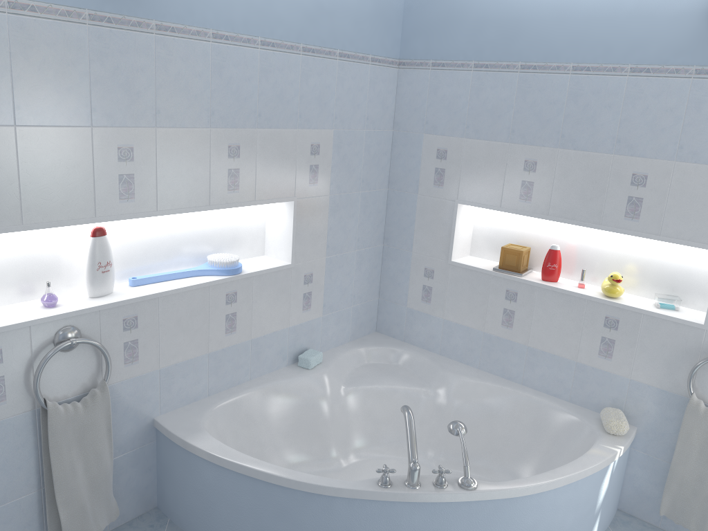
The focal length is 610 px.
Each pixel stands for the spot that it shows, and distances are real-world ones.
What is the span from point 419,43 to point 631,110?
1174 mm

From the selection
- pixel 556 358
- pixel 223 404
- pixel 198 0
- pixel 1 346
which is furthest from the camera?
pixel 556 358

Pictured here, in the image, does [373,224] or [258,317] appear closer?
[258,317]

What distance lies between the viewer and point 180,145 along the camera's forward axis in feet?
7.96

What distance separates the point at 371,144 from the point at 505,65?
80 centimetres

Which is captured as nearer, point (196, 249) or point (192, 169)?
point (192, 169)

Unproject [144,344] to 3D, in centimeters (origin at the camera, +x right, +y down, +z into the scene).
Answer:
(-86, 32, 251)

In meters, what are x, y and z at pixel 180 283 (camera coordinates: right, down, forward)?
(-0.75, 0.08, 2.64)

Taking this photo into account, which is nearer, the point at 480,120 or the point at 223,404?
the point at 223,404

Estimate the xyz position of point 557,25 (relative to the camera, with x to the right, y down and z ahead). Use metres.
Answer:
(0.93, -1.09, 2.79)

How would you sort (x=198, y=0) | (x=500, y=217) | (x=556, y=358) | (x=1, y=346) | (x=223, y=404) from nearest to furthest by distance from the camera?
(x=1, y=346), (x=198, y=0), (x=223, y=404), (x=556, y=358), (x=500, y=217)

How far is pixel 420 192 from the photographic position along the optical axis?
3415 millimetres

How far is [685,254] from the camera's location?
2.78m

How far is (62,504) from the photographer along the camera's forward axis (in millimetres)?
2290

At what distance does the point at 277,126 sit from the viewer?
2797 mm

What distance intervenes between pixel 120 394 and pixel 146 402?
5.5 inches

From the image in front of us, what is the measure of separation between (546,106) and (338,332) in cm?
162

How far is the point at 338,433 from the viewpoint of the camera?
3147 millimetres

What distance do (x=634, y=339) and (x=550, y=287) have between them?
443 millimetres

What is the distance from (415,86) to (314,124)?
0.69m

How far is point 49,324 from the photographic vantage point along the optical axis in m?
2.18

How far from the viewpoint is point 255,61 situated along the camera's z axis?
8.59ft

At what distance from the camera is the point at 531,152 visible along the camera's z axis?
9.74ft
